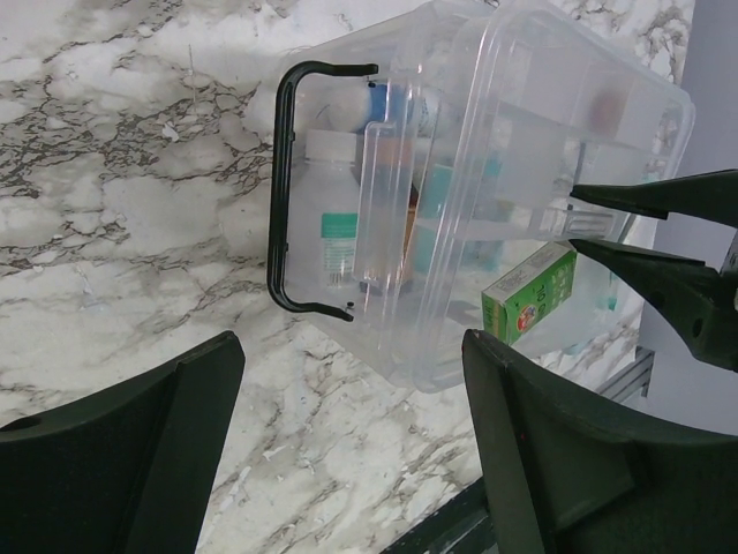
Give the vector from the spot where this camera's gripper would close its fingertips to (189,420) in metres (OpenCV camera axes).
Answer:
(-0.036, 0.013, -0.045)

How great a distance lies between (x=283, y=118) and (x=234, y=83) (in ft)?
0.28

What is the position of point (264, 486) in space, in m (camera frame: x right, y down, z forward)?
(-0.080, 0.149, 0.329)

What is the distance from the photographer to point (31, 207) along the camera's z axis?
0.672 feet

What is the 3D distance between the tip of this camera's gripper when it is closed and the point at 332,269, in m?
0.12

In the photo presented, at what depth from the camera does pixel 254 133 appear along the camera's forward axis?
0.26 m

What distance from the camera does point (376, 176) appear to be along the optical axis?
0.18 m

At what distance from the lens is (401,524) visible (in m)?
0.45

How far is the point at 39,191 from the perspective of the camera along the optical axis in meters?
0.20

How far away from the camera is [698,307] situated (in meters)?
0.17

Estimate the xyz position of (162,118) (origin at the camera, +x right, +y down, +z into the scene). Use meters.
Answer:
(-0.107, -0.084, 0.228)

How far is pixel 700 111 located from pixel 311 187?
609mm

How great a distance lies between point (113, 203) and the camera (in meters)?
0.22

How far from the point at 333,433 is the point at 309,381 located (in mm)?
58

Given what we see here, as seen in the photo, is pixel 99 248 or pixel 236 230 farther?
pixel 236 230

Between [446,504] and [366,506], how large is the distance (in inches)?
4.96

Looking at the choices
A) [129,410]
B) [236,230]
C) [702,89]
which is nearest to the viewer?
[129,410]

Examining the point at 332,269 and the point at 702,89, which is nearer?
the point at 332,269

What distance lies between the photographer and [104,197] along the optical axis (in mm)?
221

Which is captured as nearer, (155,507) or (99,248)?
(155,507)

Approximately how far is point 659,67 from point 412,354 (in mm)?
550

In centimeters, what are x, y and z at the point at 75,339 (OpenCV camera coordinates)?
(-15.3, 2.9, 22.9)

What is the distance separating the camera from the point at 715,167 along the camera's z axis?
601 mm

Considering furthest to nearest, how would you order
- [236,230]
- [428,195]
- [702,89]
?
[702,89]
[236,230]
[428,195]

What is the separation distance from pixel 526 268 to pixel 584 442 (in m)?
0.18

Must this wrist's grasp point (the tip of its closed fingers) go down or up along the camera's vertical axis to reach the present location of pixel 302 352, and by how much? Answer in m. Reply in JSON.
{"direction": "down", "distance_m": 0.031}

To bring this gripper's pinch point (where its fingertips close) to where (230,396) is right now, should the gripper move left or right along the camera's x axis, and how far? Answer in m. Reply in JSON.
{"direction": "left", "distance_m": 0.036}
